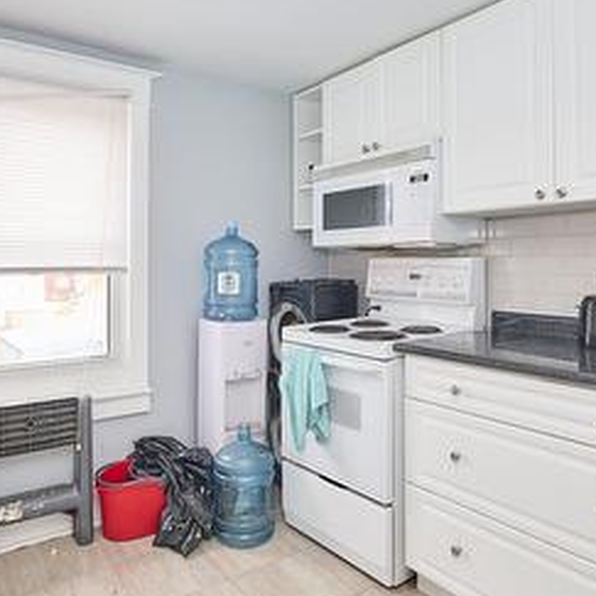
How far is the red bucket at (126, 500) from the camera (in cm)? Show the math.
Endpoints: (128, 458), (128, 542)
Real size ~ 37.8 cm
Apparent size = 542 - 458 = 84 px
Focal length ~ 520 px
Distance from the camera = focal length * real size / apparent size = 520 * 37.8 / 84 = 234.0 cm
